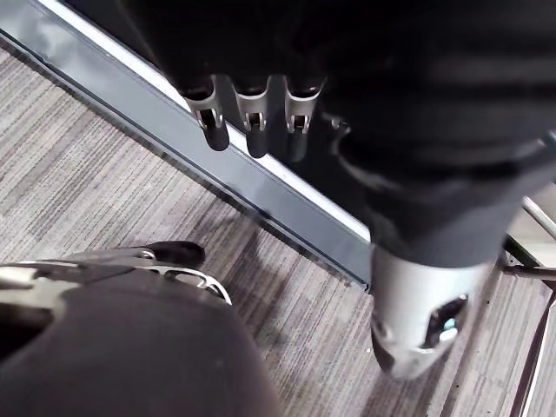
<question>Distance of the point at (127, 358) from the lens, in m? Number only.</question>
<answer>0.113</answer>
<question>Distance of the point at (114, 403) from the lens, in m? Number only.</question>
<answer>0.091</answer>
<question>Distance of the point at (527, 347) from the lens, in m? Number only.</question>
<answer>0.708</answer>
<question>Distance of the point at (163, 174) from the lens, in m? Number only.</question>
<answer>0.553</answer>
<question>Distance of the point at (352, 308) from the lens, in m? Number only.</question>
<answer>0.605</answer>
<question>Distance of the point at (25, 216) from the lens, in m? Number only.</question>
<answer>0.483</answer>
